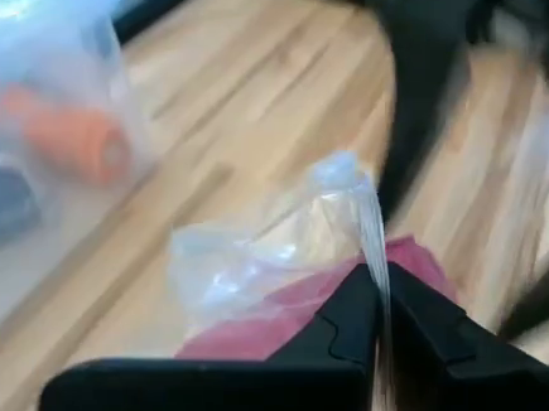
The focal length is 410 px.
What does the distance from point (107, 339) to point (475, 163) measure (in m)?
0.304

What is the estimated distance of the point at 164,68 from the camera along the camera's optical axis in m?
0.433

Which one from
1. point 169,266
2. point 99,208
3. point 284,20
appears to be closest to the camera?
point 169,266

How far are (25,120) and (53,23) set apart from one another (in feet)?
0.318

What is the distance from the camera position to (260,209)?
317 mm

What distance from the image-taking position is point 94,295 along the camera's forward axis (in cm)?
28.6

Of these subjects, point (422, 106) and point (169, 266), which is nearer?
point (422, 106)

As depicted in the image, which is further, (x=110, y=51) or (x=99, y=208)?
(x=99, y=208)

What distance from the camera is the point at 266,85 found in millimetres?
407

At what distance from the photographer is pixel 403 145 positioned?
124mm

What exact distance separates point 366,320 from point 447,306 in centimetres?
1.6

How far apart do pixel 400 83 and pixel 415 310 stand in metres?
0.074

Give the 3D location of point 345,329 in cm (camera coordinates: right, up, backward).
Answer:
(1.2, -2.1, -6.7)

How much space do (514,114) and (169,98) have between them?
1.072 feet

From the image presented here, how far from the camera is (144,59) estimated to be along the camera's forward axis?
0.444 metres

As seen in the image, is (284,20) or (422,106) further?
(284,20)

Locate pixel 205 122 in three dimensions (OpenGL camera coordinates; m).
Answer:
(-0.061, 0.074, -0.381)

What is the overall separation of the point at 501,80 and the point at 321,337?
422 millimetres

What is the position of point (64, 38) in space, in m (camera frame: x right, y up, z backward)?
(-0.111, 0.089, -0.235)

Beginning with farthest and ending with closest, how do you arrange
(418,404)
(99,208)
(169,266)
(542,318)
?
1. (99,208)
2. (169,266)
3. (542,318)
4. (418,404)

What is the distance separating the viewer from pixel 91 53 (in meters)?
0.265

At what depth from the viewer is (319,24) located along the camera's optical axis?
46.8 centimetres

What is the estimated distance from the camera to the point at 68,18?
0.222 m
